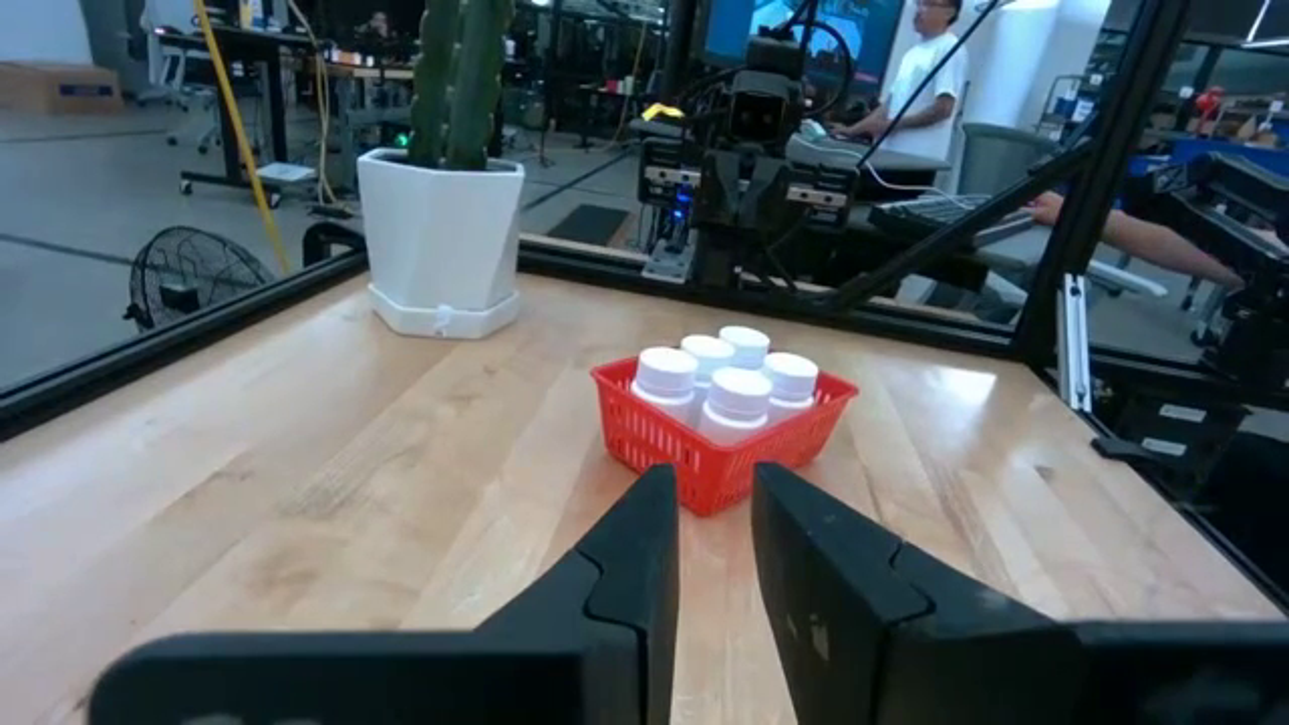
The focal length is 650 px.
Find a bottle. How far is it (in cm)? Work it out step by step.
Position in the image: (736, 409)
Edges: (705, 401), (766, 413)
Apparent span = √((766 − 705)² + (413 − 401)²) = 62 px
True span ≈ 3.6 cm
Distance = focal length × true span ÷ apparent span = 650 × 3.6 ÷ 62 = 37.7 cm
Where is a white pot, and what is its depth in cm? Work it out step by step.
Position in the image: (440, 218)
Edges: (435, 334), (441, 169)
Apparent span = √((441 − 435)² + (334 − 169)²) = 165 px
True span ≈ 13.7 cm
Distance = focal length × true span ÷ apparent span = 650 × 13.7 ÷ 165 = 54.0 cm
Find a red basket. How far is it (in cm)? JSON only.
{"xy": [651, 440], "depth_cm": 38.5}
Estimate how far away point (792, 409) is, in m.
0.410
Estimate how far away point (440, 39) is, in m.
0.492
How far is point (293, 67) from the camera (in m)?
4.005
